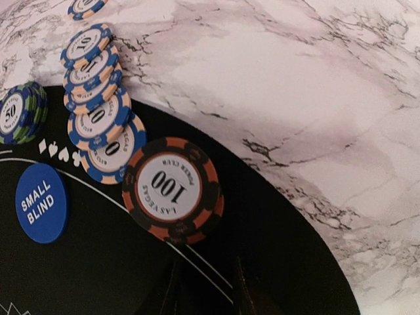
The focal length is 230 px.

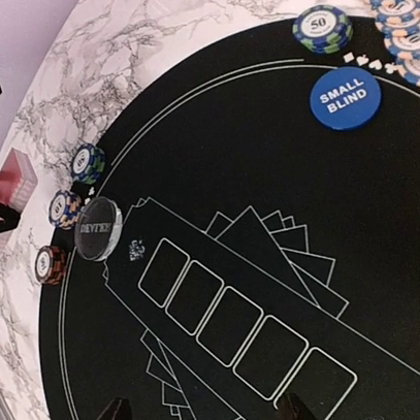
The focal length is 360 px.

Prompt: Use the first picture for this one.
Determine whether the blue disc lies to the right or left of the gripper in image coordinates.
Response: Left

